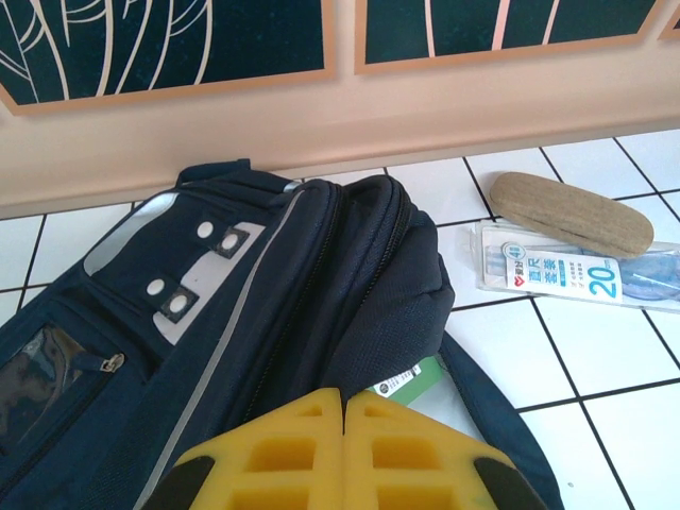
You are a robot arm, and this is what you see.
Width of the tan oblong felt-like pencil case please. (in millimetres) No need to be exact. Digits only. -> 57
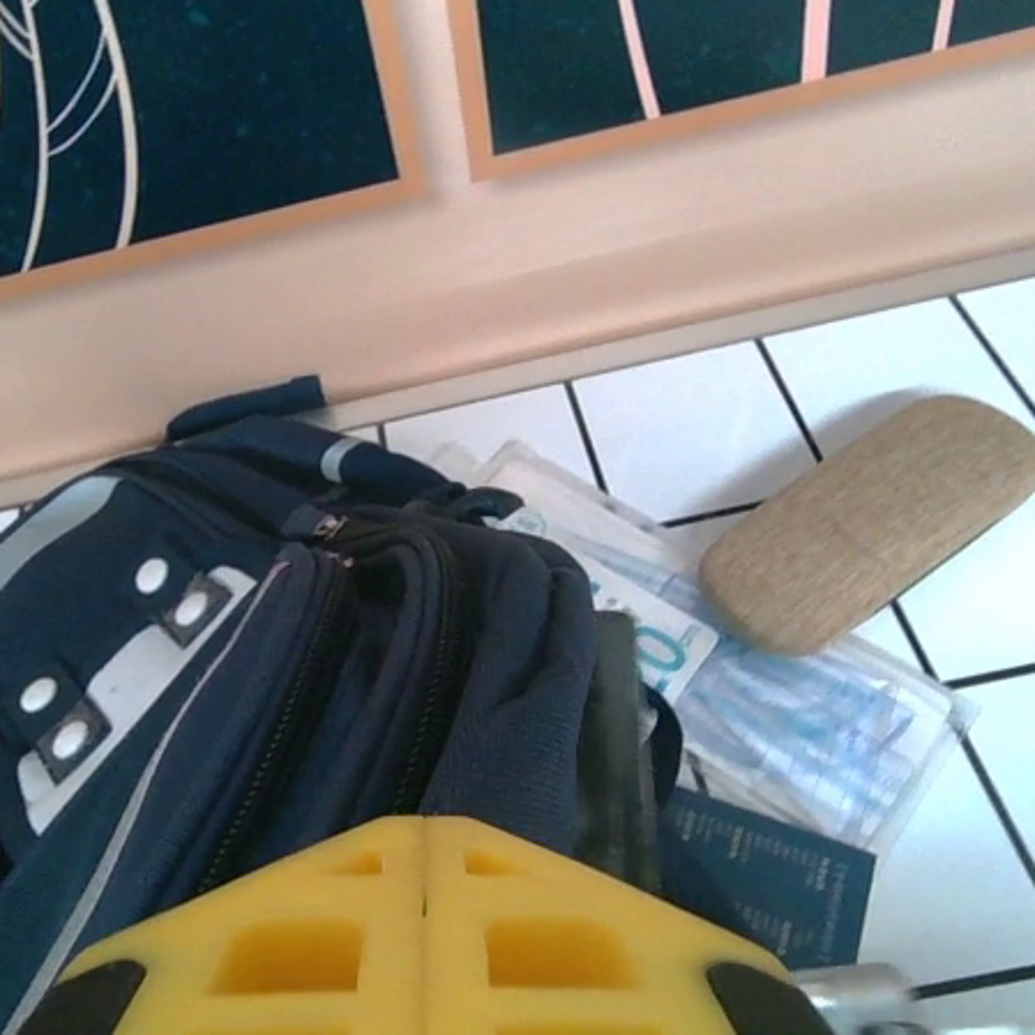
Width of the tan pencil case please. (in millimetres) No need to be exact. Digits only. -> 61
